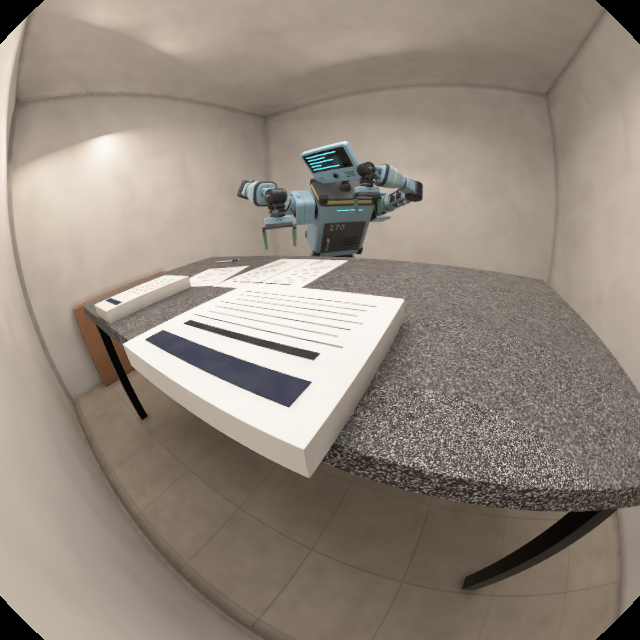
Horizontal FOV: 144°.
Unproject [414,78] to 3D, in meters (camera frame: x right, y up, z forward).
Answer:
(0.920, 2.351, 1.554)

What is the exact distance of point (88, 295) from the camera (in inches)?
54.80

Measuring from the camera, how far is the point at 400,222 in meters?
2.46

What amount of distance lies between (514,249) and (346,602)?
2878mm

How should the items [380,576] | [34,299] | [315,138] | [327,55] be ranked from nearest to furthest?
[380,576], [34,299], [327,55], [315,138]

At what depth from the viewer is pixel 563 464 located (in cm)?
15.3

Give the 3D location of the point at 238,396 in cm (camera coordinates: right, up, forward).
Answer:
(-8.8, -8.3, 25.7)

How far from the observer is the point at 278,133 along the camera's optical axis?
2628 millimetres

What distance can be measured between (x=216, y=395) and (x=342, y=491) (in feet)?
2.91

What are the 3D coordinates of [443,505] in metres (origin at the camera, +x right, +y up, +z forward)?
(0.485, -0.728, 0.730)

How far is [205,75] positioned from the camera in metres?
1.29

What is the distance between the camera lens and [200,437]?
3.766 ft

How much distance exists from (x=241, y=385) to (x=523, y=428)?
34.3 centimetres

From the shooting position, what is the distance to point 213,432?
118.6 cm

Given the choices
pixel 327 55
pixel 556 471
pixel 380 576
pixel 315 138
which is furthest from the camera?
pixel 315 138

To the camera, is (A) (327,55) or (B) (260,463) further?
(A) (327,55)

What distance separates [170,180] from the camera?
182.7 cm

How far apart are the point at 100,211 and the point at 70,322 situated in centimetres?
88.9

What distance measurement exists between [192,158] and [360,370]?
2.69 meters

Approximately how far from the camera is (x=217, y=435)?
1.17m

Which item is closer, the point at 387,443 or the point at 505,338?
the point at 387,443

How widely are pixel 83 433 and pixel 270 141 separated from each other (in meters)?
3.59

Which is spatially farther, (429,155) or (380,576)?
(429,155)
